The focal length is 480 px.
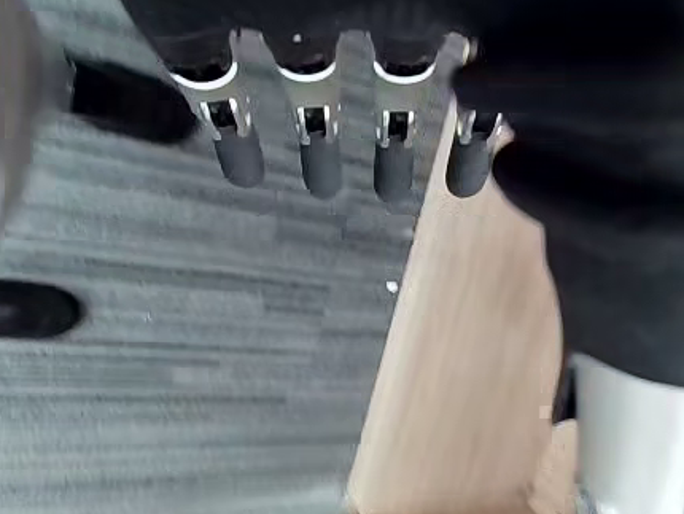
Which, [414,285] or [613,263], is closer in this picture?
[613,263]

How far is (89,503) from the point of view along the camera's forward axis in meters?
0.651

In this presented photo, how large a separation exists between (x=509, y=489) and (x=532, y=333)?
30.2 cm

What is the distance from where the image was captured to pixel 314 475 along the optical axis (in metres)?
0.764

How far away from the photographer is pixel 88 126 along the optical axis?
541mm

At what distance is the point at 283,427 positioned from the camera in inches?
28.33

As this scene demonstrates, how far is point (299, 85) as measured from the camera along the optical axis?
0.489 feet

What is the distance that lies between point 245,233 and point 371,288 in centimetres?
20.0

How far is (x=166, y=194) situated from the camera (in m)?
0.582

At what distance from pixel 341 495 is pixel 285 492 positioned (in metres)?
0.099

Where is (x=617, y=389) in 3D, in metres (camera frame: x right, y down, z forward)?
(0.036, 0.017, 0.061)

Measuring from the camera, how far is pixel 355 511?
2.447ft

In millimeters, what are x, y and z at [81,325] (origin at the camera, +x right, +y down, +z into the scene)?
(-304, 82, 591)

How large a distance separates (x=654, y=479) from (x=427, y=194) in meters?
0.645

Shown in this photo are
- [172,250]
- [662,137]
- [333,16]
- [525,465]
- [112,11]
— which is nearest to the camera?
[662,137]

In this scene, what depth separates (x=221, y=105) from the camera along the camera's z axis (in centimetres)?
14.4

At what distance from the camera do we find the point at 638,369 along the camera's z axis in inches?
2.29

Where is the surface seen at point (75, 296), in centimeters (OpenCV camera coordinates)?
(-30.5, 4.7, 58.1)

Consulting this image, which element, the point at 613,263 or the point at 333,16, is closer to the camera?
the point at 613,263

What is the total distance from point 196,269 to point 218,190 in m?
0.103

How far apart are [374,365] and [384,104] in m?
0.641

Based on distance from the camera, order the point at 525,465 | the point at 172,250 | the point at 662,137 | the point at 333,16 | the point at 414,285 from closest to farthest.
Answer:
1. the point at 662,137
2. the point at 333,16
3. the point at 172,250
4. the point at 414,285
5. the point at 525,465

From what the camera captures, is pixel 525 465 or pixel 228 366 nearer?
pixel 228 366
